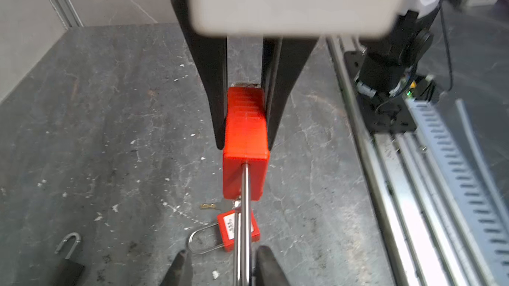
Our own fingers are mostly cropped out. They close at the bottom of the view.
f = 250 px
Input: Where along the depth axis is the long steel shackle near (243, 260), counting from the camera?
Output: 3.6 inches
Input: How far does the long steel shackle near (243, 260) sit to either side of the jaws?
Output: 0.3 inches to the right
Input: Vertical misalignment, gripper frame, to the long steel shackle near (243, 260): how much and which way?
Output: 0.2 inches up
